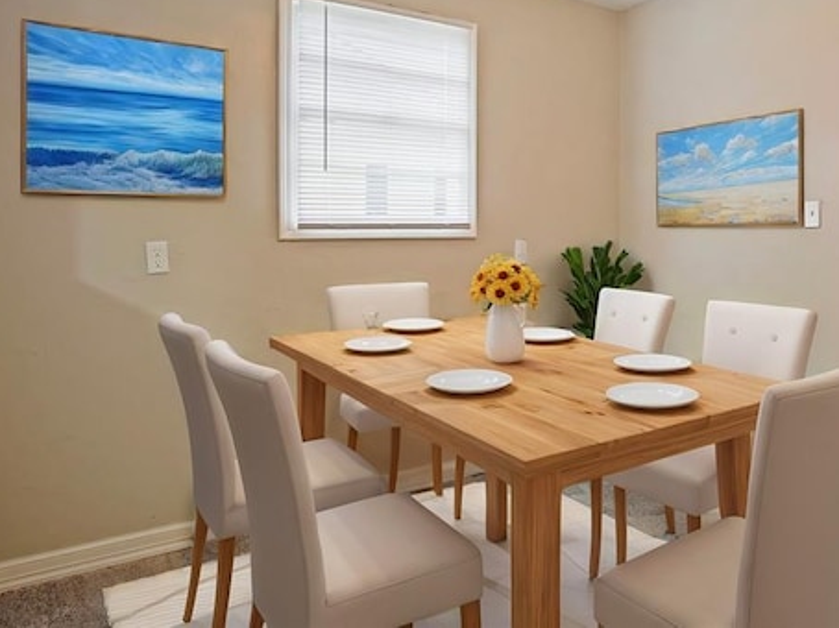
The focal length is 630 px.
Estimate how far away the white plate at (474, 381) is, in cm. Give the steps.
Edge pixels: (425, 381), (512, 381)
Actual span ~ 22.4 cm
Apparent span = 512 - 425 = 87 px
Distance = focal length * actual span / apparent span = 630 * 22.4 / 87 = 162.2 cm
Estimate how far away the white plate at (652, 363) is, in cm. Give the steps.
Edge pixels: (613, 363), (692, 363)
Actual span ~ 23.3 cm
Apparent span = 692 - 613 = 79 px
Distance = focal length * actual span / apparent span = 630 * 23.3 / 79 = 185.8 cm
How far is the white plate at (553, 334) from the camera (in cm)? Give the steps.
Edge pixels: (523, 335), (577, 336)
Actual span ~ 19.9 cm
Apparent span = sqrt((577 - 523)**2 + (336 - 335)**2) = 54 px
Distance = focal length * actual span / apparent span = 630 * 19.9 / 54 = 232.2 cm
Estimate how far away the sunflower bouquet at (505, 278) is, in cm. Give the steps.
Edge pixels: (470, 282), (541, 282)
Actual span ~ 21.7 cm
Apparent span = 541 - 470 = 71 px
Distance = focal length * actual span / apparent span = 630 * 21.7 / 71 = 192.5 cm
